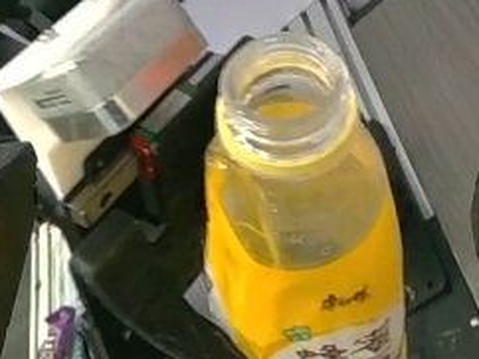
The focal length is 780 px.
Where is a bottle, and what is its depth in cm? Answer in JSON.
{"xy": [303, 246], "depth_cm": 18.4}
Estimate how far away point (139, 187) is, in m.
0.271
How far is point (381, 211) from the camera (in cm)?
18.7
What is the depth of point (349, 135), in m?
0.166
